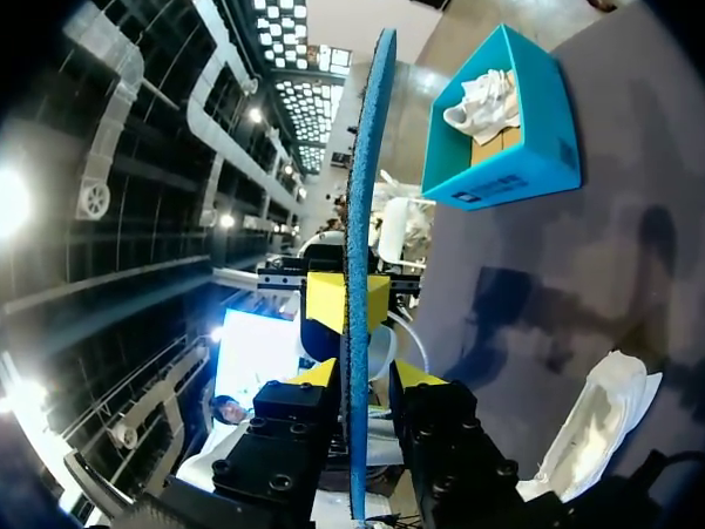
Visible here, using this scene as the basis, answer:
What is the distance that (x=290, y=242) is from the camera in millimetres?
7430

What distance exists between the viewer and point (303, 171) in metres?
7.452

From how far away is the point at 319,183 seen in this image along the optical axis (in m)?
7.154

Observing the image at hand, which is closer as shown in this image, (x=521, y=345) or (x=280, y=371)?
(x=521, y=345)

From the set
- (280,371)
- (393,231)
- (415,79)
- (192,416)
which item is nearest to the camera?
(393,231)

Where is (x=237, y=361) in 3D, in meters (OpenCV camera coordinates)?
(-0.889, 0.736, 1.642)

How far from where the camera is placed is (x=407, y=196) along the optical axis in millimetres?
2015

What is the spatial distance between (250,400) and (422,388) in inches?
77.68

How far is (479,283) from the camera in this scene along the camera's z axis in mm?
506

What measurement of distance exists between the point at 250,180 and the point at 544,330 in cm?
790.3

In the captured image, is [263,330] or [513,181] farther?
[263,330]

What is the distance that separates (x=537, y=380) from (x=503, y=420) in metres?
0.108

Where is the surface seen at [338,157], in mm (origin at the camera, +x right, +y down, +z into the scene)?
(-456, -3251, 7036)

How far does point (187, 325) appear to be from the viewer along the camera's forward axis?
523.2 cm

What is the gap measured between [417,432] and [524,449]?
0.393 meters

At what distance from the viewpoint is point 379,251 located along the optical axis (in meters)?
1.598

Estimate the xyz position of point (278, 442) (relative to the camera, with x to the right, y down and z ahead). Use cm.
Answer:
(-2.4, 5.6, 6.1)

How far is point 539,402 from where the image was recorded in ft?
0.832

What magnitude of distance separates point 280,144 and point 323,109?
1820 mm

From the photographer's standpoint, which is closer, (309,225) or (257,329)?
(257,329)

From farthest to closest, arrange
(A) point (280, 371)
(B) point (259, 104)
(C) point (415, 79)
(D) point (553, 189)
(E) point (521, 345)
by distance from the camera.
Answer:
(B) point (259, 104), (C) point (415, 79), (A) point (280, 371), (E) point (521, 345), (D) point (553, 189)

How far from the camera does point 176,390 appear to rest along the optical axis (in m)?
4.497

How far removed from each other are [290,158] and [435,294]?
7930 mm
